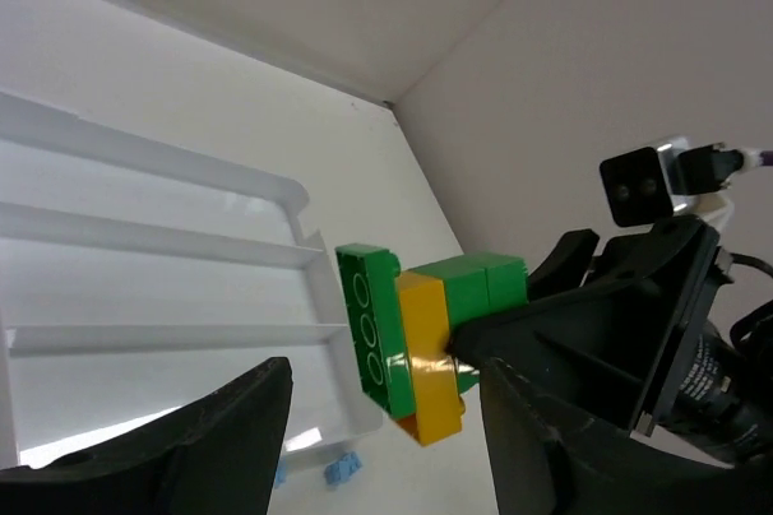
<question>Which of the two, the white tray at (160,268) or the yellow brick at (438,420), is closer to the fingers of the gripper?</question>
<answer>yellow brick</answer>
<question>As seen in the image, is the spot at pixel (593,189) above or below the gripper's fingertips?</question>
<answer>above</answer>
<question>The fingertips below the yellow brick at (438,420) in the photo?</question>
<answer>no</answer>
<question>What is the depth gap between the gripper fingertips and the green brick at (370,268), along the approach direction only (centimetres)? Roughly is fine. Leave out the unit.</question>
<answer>4</answer>
